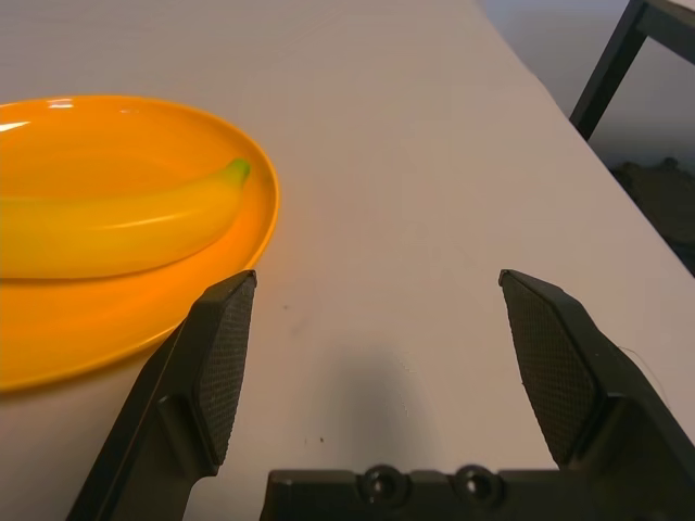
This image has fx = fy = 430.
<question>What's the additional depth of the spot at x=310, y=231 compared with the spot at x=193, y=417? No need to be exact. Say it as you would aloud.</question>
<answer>one hundred forty-eight millimetres</answer>
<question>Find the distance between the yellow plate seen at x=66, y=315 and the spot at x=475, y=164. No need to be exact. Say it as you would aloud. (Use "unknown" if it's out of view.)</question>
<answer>two hundred forty-nine millimetres</answer>
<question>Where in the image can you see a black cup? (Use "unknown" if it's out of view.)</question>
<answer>unknown</answer>
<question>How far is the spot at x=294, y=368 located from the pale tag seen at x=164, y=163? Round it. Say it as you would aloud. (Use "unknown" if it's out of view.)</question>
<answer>unknown</answer>
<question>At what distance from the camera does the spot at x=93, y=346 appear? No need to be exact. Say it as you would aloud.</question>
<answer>one hundred sixty-six millimetres</answer>
